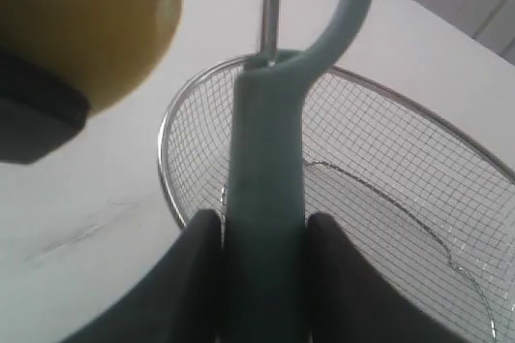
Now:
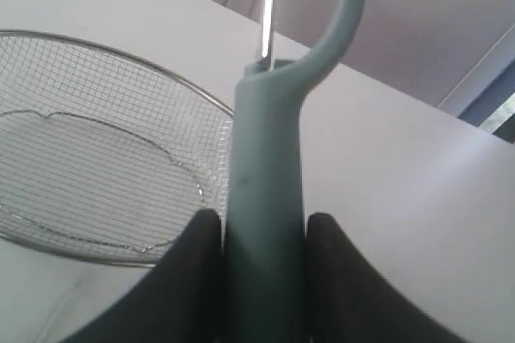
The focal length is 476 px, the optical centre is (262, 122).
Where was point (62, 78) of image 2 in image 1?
[338, 124]
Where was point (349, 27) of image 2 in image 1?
moved
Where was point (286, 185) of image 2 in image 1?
moved
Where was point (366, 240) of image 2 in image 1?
out of view
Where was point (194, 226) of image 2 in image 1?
on the gripper
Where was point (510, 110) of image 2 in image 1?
out of view
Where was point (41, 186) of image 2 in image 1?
hidden
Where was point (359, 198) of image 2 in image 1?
out of view
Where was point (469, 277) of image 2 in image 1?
out of view
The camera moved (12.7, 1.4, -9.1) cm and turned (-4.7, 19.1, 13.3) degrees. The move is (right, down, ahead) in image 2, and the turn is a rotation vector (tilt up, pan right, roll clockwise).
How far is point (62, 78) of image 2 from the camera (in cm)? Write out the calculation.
Match in image 1: (338, 124)
Lens distortion: small
Corrected for the turn = (338, 124) rotated by (4.7, -19.1, -13.3) degrees = (173, 86)
Disparity in x = 173 - 62 = 111 px
Pixels from centre = 173 - 262 = -89 px
Depth = (focal length · move right - pixels from centre · move ahead) / disparity = (476 · 12.7 - (-89) · (-9.1)) / 111 = (6045.2 - 809.9) / 111 = 5235.3 / 111 = 47.2 cm
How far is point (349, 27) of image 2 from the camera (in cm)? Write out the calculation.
Match in image 1: it moved, so can't triangulate
Estimated depth ≈ 12.9 cm
